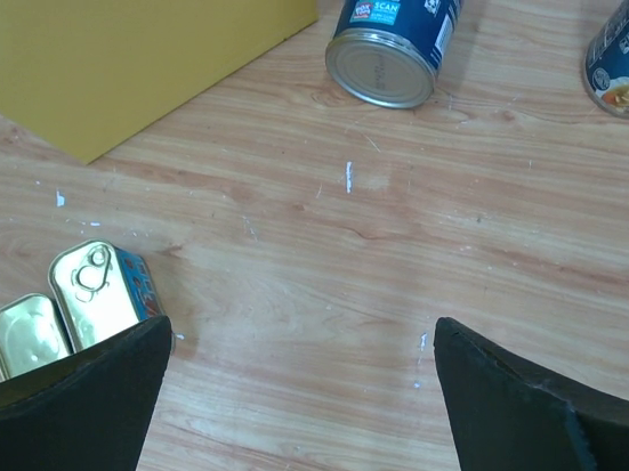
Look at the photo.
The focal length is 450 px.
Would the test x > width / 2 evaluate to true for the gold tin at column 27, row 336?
No.

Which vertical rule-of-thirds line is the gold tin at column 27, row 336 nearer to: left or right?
Left.

